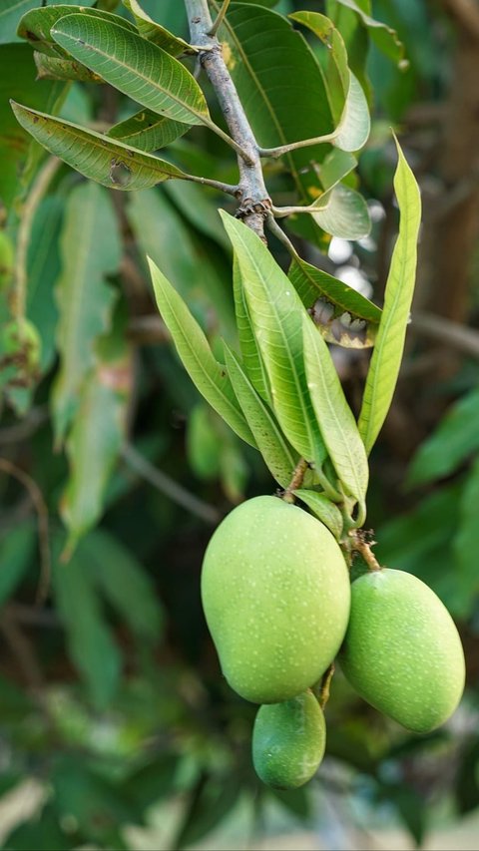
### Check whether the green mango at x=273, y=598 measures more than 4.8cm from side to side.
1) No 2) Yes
2)

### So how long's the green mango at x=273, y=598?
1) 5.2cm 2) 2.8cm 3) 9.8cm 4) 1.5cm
3)

